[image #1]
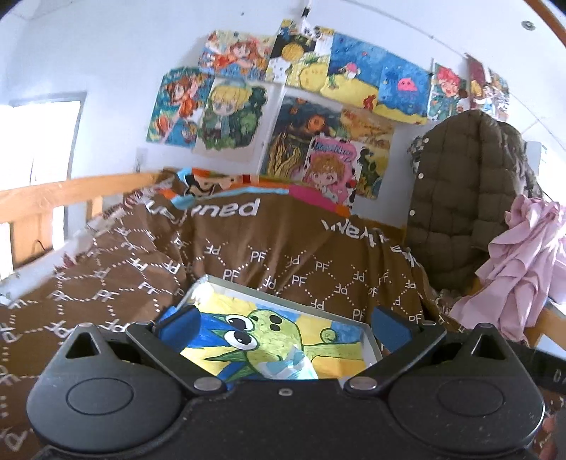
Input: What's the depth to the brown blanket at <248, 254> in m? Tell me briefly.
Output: The brown blanket at <248, 254> sits about 0.575 meters away.
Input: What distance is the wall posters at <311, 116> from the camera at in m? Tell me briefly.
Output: Approximately 1.035 meters.
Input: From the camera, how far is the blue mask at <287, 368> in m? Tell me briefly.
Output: It's about 0.327 meters away.
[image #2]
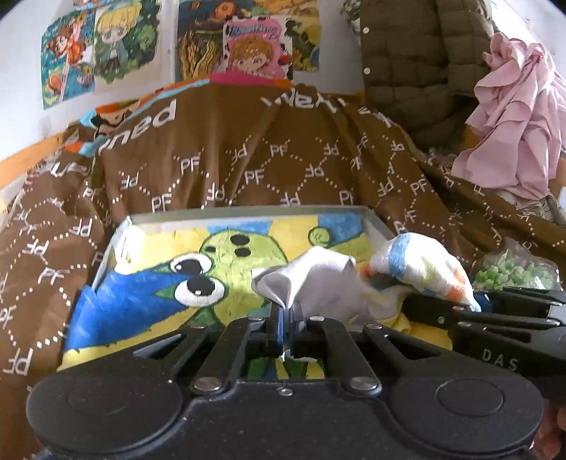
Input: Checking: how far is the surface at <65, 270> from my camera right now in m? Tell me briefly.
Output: The surface at <65, 270> sits about 0.209 meters away.
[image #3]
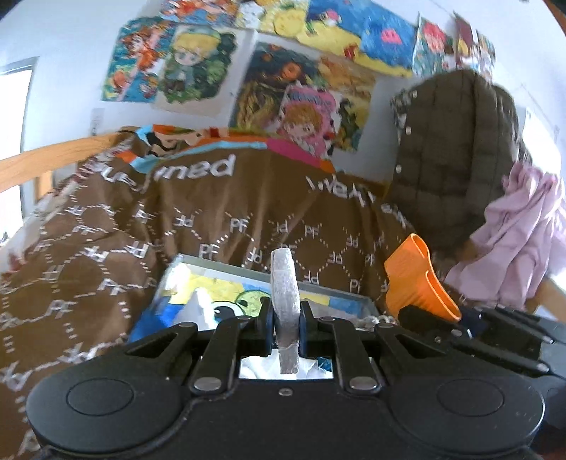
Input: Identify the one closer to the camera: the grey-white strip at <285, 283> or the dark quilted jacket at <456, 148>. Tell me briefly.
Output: The closer one is the grey-white strip.
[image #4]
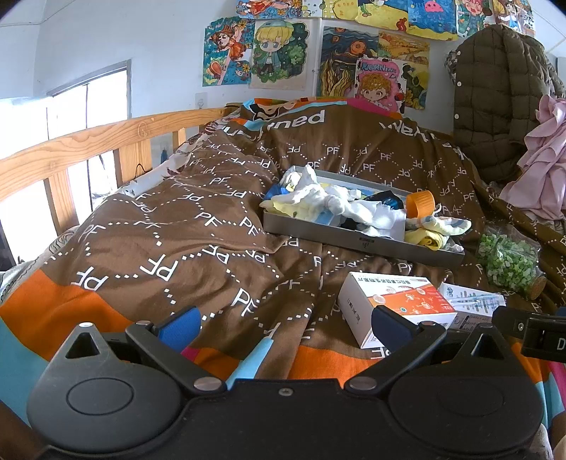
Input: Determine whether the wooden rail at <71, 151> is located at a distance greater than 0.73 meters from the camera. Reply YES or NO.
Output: NO
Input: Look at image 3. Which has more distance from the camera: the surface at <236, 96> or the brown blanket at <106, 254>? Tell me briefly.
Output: I'd go with the surface at <236, 96>.
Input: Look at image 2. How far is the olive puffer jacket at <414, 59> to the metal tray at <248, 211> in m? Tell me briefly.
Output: ~0.634 meters
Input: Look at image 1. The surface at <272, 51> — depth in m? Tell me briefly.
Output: Roughly 0.944 meters from the viewpoint.
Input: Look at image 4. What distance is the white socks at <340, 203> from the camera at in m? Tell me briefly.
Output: Depth: 0.393 meters.
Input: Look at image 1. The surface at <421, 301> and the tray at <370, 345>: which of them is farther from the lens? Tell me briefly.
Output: The surface at <421, 301>.
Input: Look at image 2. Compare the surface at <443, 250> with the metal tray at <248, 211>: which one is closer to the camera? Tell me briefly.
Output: It looks like the surface at <443, 250> is nearer.
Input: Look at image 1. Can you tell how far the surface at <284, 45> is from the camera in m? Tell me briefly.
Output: Around 0.939 meters.
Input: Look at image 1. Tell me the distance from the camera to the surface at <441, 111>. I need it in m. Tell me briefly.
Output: Looks like 1.035 meters.
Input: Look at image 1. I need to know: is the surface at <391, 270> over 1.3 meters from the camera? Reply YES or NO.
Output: NO
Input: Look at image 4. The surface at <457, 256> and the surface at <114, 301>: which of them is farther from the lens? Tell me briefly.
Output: Farther: the surface at <457, 256>
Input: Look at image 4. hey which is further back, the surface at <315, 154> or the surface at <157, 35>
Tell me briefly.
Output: The surface at <157, 35> is the farther one.
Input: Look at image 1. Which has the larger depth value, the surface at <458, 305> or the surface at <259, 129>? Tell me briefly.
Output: That's the surface at <259, 129>.
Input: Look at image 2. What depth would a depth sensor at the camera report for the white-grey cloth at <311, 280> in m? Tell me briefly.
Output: The camera is 0.166 meters from the white-grey cloth at <311, 280>.
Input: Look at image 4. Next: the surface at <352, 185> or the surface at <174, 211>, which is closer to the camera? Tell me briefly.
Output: Closer: the surface at <174, 211>
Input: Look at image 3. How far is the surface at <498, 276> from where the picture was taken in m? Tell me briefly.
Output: It's roughly 0.454 meters from the lens.
